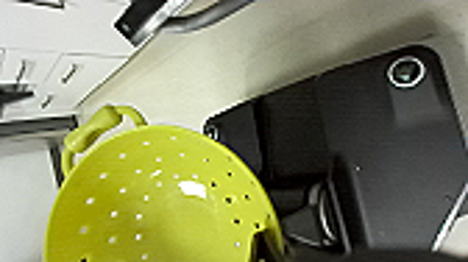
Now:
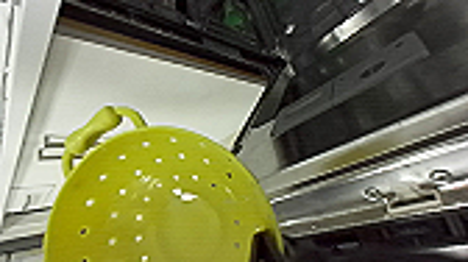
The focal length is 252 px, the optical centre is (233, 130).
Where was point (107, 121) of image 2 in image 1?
moved
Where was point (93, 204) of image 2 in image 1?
moved
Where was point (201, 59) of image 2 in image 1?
out of view
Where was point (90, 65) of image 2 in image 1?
out of view
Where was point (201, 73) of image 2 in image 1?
out of view
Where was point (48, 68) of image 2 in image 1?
out of view
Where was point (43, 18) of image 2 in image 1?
out of view
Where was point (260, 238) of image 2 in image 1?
on the gripper
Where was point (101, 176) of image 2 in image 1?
moved
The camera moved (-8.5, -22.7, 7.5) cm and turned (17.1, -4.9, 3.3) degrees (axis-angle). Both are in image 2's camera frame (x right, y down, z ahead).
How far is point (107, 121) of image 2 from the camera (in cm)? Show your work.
In image 1: it moved, so can't triangulate
Depth ≈ 18.1 cm
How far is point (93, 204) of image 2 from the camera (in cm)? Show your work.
In image 1: it moved, so can't triangulate
Depth ≈ 16.8 cm
